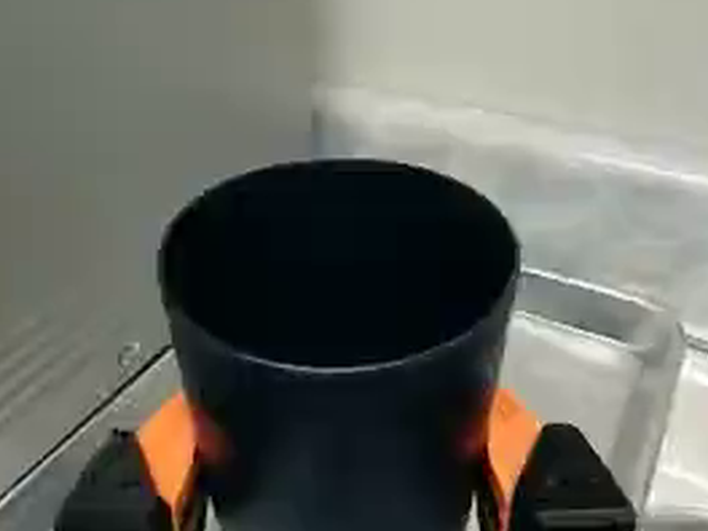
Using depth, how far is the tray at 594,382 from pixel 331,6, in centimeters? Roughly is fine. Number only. 29
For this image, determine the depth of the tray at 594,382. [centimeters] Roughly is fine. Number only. 35
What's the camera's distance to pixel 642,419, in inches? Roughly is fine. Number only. 12
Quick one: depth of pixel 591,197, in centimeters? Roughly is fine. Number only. 38
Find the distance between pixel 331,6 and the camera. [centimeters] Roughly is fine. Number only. 43
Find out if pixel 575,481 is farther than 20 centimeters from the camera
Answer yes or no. No.
